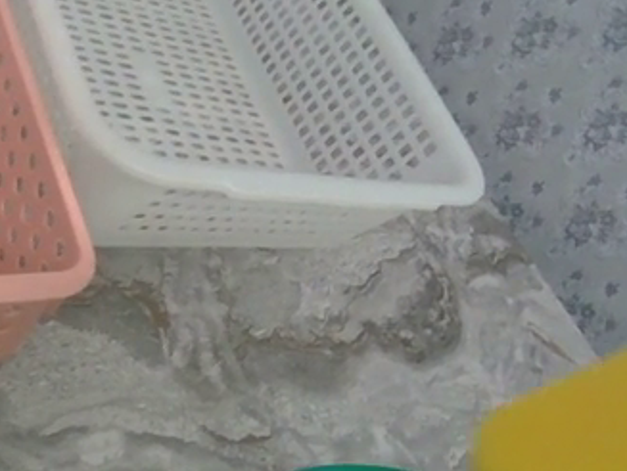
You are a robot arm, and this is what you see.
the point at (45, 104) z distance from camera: 30.9 centimeters
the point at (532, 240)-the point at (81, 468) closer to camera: the point at (81, 468)
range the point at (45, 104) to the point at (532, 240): 54.4 centimeters
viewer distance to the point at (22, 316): 28.4 centimeters
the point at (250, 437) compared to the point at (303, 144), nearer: the point at (250, 437)
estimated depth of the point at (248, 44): 57.9 centimeters
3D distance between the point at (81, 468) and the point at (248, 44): 36.6 centimeters
